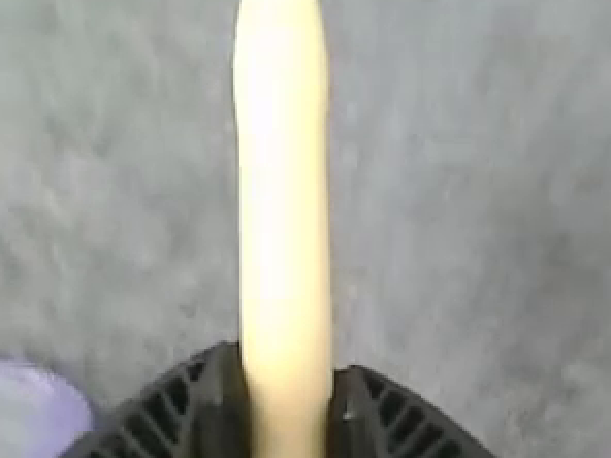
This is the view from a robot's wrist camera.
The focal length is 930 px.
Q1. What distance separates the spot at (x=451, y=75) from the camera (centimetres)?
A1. 23.5 centimeters

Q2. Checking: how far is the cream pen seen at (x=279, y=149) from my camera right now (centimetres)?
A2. 10.9 centimeters

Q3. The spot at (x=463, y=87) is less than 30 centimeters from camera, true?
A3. Yep

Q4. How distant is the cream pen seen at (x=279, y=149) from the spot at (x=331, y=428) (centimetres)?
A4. 3.9 centimeters

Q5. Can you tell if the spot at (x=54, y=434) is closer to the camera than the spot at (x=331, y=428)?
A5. Nope

